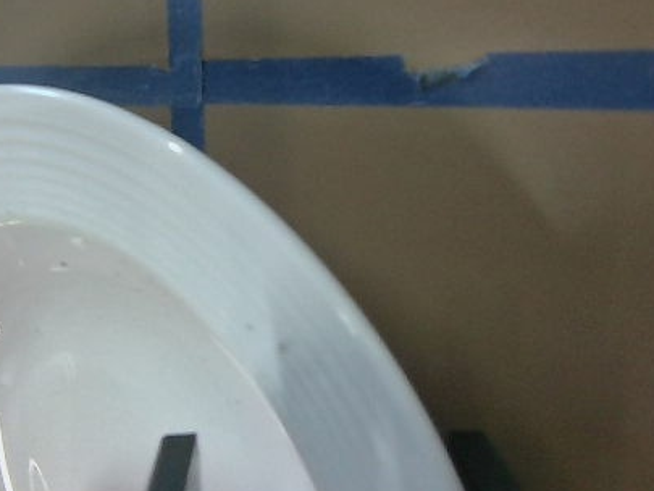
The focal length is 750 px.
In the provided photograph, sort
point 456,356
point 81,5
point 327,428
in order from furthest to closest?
point 81,5 → point 456,356 → point 327,428

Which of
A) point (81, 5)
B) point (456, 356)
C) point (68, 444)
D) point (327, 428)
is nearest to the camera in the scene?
point (327, 428)

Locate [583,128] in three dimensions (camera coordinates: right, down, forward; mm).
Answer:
(44, -20, 131)

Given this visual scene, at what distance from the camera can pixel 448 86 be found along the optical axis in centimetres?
14.1

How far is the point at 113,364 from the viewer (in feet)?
0.62

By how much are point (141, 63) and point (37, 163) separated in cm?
3.9

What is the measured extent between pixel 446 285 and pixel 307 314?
3.3cm

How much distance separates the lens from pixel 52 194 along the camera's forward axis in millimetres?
155

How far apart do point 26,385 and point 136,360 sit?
0.04 meters

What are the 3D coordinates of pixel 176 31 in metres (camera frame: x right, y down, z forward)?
(-0.035, -0.050, 0.169)

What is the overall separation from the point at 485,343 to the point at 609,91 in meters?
0.05

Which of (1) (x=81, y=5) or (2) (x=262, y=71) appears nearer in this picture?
(2) (x=262, y=71)

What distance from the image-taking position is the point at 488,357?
0.489 feet

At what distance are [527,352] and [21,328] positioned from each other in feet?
0.43

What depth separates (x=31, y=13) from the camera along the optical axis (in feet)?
0.63

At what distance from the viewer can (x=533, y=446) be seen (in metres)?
0.15

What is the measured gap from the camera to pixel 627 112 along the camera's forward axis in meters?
0.13

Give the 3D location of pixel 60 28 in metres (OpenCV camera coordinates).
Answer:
(-0.069, -0.057, 0.187)

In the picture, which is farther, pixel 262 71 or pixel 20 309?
pixel 20 309

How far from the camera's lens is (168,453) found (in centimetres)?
14.7

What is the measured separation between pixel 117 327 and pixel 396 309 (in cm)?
7.2

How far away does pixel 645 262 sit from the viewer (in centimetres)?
13.1

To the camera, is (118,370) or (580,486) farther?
(118,370)
